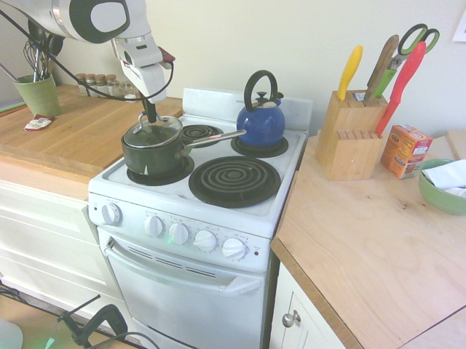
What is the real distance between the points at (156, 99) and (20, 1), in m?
0.269
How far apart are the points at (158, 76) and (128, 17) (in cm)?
11.3
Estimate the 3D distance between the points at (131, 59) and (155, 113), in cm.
18.2
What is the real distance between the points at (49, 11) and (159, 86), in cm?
21.5
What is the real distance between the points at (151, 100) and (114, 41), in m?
0.134
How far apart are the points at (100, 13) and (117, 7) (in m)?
0.034
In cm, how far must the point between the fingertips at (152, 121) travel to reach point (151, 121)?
1.1
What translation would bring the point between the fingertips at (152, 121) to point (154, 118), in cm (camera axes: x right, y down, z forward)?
0.9, -0.4, -1.0
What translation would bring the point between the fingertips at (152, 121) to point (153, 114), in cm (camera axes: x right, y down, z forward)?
0.8, -1.2, -2.3
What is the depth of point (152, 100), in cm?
60.2
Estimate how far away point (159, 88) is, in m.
0.595
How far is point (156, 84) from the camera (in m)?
0.587
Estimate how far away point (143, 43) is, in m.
0.575
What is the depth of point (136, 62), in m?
0.552
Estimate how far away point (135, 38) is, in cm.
56.7
